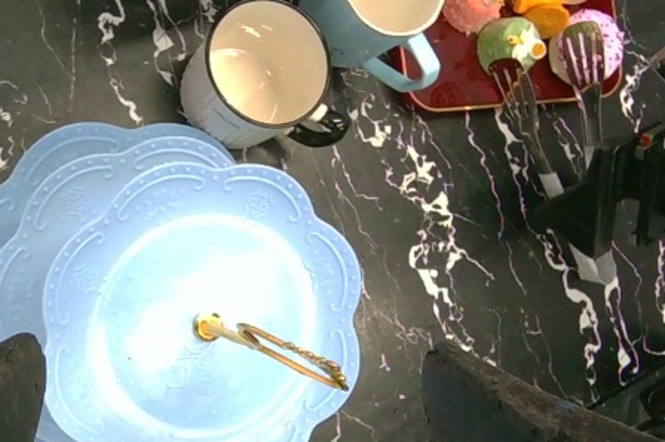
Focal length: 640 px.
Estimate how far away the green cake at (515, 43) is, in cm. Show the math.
True span ~ 5.4 cm
Opposite edges: (477, 46), (542, 41)
Span in the image = sqrt((542 - 477)**2 + (46 - 41)**2) = 65 px
Depth = focal length * true span / span in the image = 640 * 5.4 / 65 = 53.2 cm
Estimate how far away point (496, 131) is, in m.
0.594
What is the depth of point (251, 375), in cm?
31.0
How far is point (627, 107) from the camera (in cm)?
64.0
